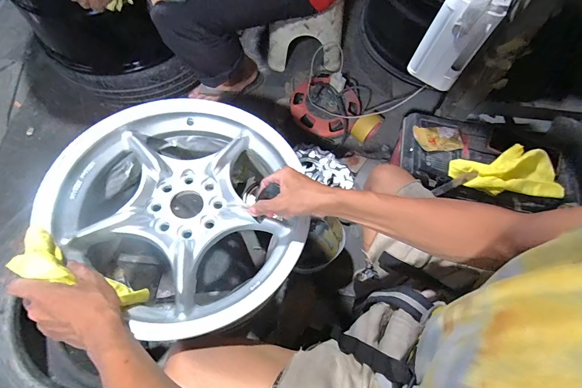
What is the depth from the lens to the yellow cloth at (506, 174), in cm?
67.3
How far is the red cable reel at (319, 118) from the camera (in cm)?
89.9
